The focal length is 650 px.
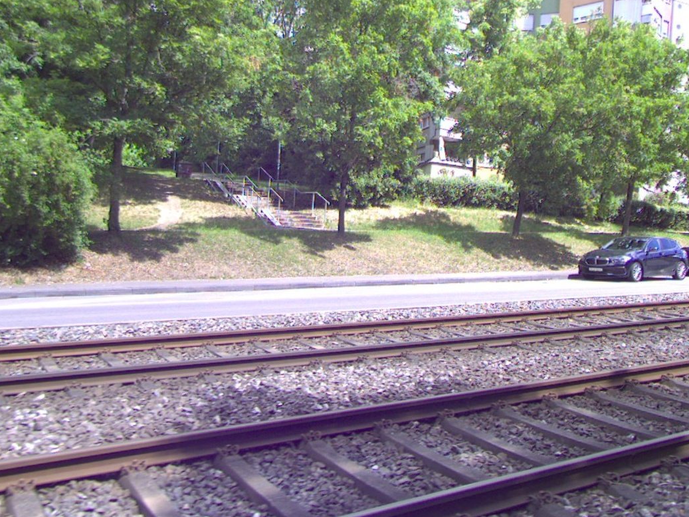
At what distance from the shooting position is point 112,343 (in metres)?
7.54

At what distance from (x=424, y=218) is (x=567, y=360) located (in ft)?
74.8

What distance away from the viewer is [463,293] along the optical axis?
14280mm

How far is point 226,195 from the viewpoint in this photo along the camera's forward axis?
2999 cm

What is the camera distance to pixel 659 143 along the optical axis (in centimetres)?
2965

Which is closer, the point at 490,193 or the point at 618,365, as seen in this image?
the point at 618,365

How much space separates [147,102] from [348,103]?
656 centimetres

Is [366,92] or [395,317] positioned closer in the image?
[395,317]

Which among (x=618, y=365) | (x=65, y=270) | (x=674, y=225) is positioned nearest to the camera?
(x=618, y=365)

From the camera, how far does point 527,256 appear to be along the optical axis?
24.8m

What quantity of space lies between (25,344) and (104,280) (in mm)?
7418

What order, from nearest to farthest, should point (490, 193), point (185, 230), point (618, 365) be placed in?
1. point (618, 365)
2. point (185, 230)
3. point (490, 193)

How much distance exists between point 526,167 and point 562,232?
4.47 m

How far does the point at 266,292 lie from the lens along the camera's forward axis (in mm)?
13727

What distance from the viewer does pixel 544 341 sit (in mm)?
8990

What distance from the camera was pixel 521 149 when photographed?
2442 cm

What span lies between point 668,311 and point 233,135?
36.4 ft

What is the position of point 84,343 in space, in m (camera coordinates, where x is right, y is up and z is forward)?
(-2.98, -0.94, 7.34)

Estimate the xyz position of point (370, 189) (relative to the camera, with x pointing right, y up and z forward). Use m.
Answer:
(1.21, 3.19, 31.55)

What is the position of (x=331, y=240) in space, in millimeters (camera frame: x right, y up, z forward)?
(-439, 557, 21160)

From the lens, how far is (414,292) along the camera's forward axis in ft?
46.7

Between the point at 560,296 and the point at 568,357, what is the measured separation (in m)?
5.45

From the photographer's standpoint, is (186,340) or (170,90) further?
(170,90)
